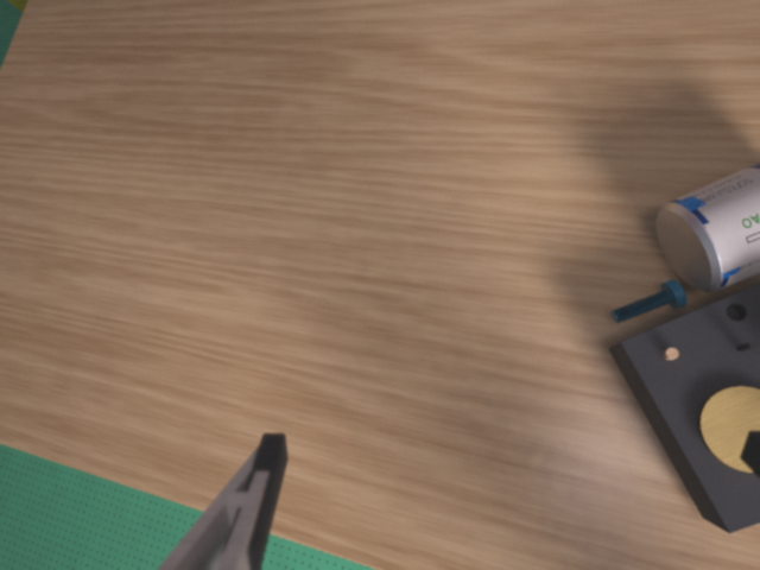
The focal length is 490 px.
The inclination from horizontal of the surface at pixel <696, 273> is 90°.
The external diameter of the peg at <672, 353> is 0.8 cm.
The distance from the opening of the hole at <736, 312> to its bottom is 1.3 cm.
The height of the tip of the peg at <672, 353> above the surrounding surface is 0.8 cm.
